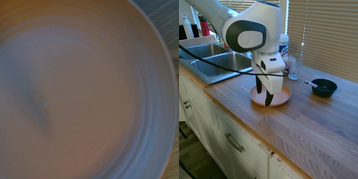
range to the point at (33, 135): 21 cm
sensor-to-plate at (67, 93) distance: 21 cm
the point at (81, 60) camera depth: 21 cm
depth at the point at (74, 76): 21 cm
